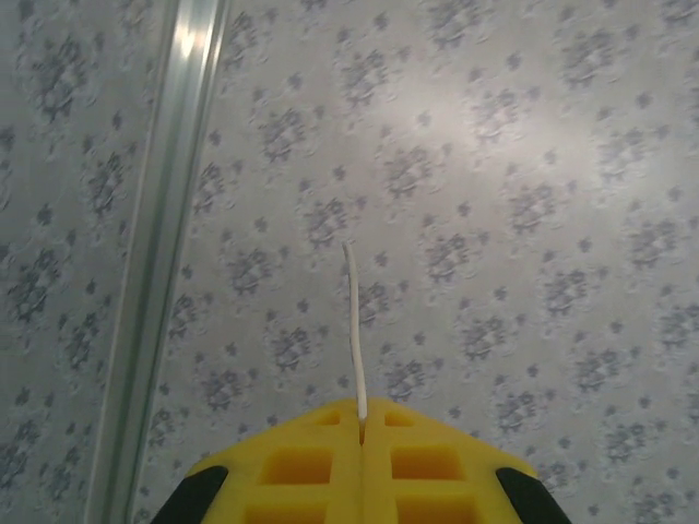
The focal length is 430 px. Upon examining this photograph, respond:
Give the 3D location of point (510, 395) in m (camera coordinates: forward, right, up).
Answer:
(0.421, 0.154, -0.131)

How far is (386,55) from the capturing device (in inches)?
14.22

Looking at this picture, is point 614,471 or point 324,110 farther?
point 614,471

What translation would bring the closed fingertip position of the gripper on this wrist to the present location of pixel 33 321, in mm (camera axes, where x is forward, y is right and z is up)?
(187, -214, -4)

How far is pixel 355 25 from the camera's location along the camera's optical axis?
0.357m

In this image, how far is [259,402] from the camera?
0.436 metres

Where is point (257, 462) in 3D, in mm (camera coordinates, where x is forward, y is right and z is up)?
(66, -15, -31)

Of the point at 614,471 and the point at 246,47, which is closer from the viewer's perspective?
the point at 246,47

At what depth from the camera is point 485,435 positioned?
1.416 ft

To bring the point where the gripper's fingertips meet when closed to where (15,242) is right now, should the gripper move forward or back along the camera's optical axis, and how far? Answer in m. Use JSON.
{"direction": "forward", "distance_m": 0.159}

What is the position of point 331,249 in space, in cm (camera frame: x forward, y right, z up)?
(39.9, -2.2, 1.2)

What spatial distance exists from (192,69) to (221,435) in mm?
353

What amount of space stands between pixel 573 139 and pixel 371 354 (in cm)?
26.7

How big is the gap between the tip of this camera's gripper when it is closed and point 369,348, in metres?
0.329

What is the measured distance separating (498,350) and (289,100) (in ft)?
0.989

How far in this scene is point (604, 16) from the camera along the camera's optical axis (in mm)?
348

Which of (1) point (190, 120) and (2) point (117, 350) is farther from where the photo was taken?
(2) point (117, 350)

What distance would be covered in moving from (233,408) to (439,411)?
0.690ft

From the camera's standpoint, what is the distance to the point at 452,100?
1.203 feet

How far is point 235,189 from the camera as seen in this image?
15.38 inches

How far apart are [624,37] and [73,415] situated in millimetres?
558

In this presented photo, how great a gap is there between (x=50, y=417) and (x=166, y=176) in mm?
211

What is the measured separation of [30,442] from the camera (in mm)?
312

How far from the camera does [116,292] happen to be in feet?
1.210

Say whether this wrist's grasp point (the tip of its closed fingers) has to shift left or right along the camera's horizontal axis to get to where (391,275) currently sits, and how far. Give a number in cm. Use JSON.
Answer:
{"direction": "right", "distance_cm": 3.3}
